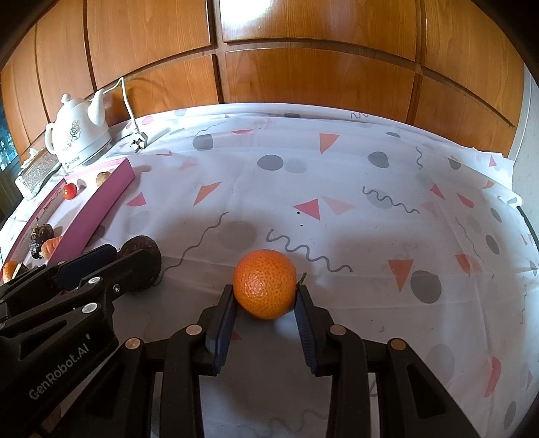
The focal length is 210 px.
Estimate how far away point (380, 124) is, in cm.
30.2
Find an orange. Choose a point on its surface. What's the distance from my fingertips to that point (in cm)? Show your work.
Where the fingertips would meet: at (266, 292), depth ≈ 12.9 cm
Orange: at (264, 276), depth ≈ 10.5 cm
Ahead = object depth − fingertip depth = 10.5 − 12.9 = -2.4 cm
Right of the fingertips ≈ -0.1 cm
Down from the fingertips ≈ -1.6 cm
Distance = √(ahead² + right² + down²) = √((-2.4)² + (-0.1)² + (-1.6)²) = 2.9 cm
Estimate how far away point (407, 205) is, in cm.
18.2
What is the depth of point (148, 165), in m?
0.242
